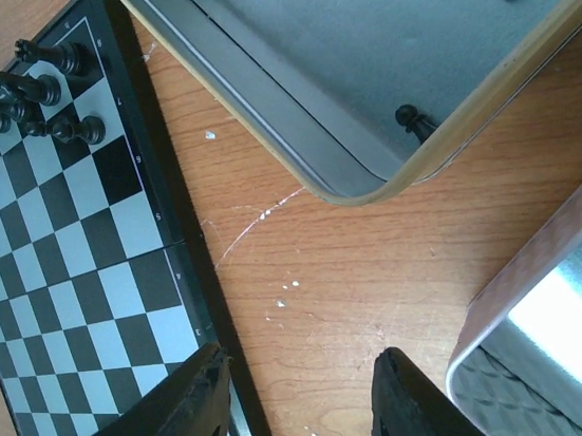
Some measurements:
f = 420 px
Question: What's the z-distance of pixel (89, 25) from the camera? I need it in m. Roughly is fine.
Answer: The depth is 0.22 m.

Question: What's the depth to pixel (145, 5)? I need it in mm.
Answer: 151 mm.

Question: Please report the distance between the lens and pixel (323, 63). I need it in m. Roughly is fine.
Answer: The depth is 0.17 m.

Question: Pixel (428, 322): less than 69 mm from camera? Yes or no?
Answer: No.

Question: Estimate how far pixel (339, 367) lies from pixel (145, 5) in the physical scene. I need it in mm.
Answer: They're about 175 mm apart.

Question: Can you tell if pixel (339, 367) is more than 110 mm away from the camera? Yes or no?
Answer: Yes.

